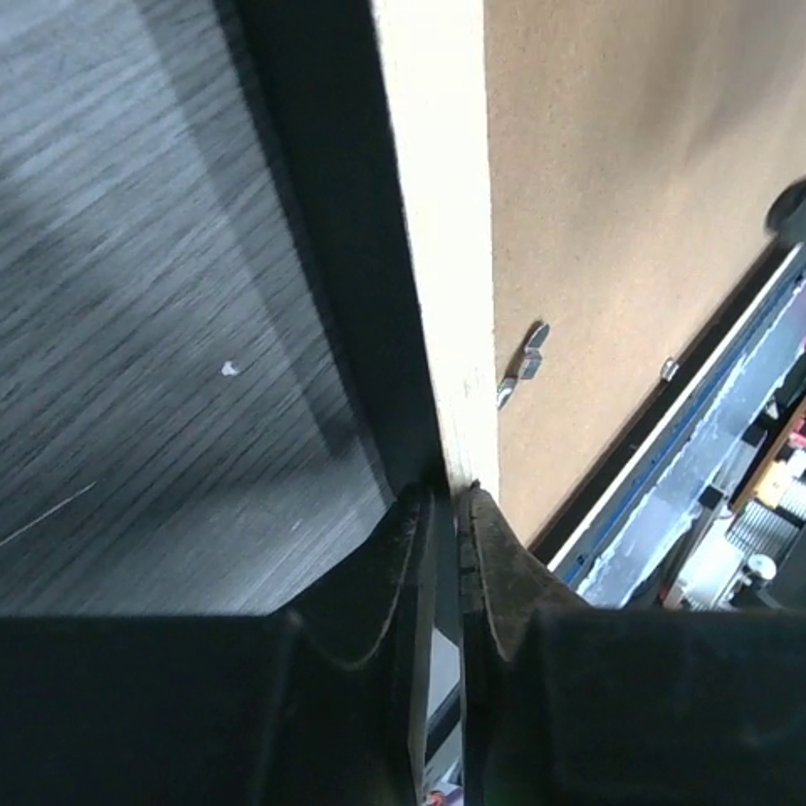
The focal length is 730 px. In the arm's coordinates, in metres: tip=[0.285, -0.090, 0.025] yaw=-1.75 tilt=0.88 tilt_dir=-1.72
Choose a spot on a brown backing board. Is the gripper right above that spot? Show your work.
Brown backing board: at (645, 200)
Spot straight below the gripper: (385, 457)
Error right in the image ≈ 0.092 m
Error up in the image ≈ 0.021 m
Image right, in the arm's axes = (cos(yaw), sin(yaw)) = (cos(-1.75), sin(-1.75)) = (-0.178, -0.984)
Image up, in the arm's axes = (-sin(yaw), cos(yaw)) = (0.984, -0.178)
Move = error right * image right + error up * image up = 0.092 * (-0.178, -0.984) + 0.021 * (0.984, -0.178) = (0.004, -0.094) m
Target = tip + move = (0.285, -0.090) + (0.004, -0.094) = (0.289, -0.184) m
Distance to move = sqrt(0.004^2 + (-0.094)^2) = 0.094 m
Lined up (within 0.02 m)? 0.094 >= 0.02, so no
